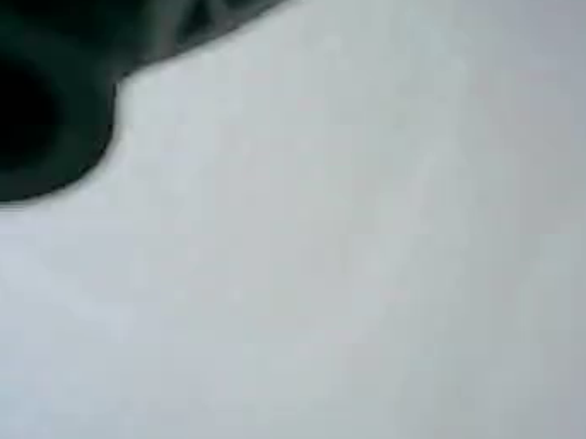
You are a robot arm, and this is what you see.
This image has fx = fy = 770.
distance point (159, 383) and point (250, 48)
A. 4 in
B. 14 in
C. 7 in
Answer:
A
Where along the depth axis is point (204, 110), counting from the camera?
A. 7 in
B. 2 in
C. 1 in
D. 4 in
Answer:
A
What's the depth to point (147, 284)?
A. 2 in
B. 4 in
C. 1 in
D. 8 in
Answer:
D
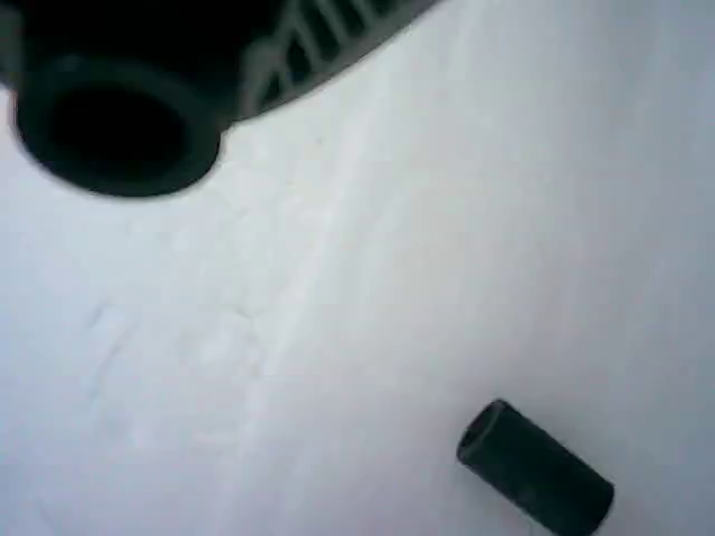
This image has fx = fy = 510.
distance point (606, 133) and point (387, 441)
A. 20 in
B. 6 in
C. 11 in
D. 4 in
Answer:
B
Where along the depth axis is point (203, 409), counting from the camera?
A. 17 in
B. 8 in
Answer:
B
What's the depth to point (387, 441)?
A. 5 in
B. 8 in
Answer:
B
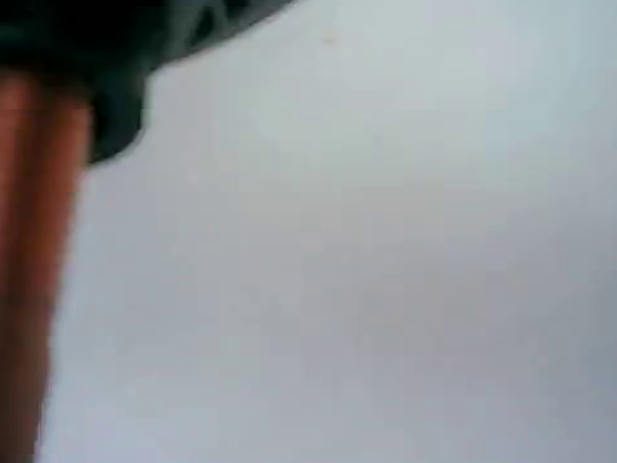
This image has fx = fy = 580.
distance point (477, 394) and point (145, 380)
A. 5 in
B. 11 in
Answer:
A
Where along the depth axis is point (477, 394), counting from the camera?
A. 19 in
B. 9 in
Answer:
B
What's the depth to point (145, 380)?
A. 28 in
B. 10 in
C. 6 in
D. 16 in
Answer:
B
